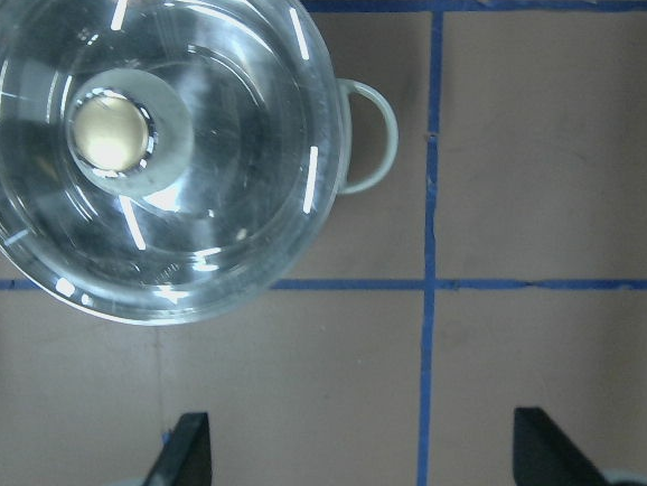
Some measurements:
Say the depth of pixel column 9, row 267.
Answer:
Approximately 47.3 cm.
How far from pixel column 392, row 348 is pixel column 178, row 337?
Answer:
Approximately 19.9 cm.
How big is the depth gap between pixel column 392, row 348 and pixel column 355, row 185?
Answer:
Approximately 14.6 cm.
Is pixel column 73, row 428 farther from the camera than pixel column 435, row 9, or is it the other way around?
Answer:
Pixel column 73, row 428.
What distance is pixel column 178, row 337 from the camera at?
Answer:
Approximately 48.5 cm.
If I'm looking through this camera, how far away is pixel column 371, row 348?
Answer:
Approximately 48.6 cm.
